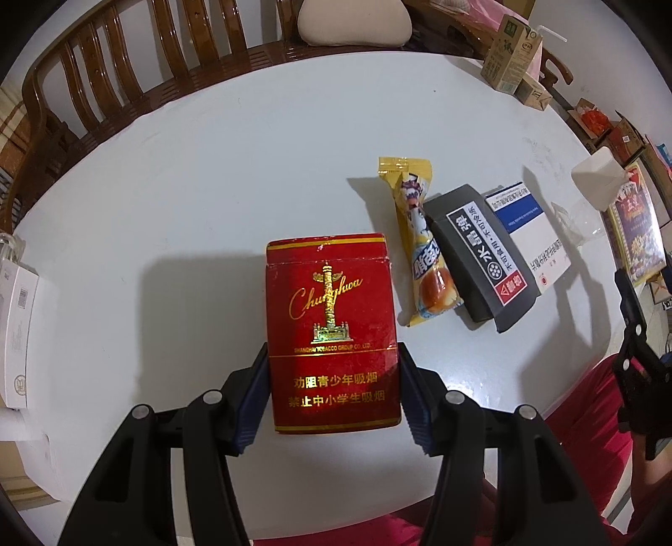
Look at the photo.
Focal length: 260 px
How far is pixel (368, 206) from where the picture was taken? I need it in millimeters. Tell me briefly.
The estimated depth of pixel (368, 206) from the camera is 179 mm.
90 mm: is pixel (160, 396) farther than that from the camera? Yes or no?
Yes
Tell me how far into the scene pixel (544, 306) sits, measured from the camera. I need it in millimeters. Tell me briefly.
The estimated depth of pixel (544, 306) from the camera is 158 mm.
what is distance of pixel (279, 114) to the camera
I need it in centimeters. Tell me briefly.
The camera is separated from pixel (279, 114) by 21.0 cm.
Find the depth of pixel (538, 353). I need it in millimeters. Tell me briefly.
Pixel (538, 353) appears at a camera distance of 148 mm.
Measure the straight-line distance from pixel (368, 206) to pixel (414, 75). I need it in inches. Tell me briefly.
distance from pixel (368, 206) to pixel (414, 75) is roughly 9.2 in
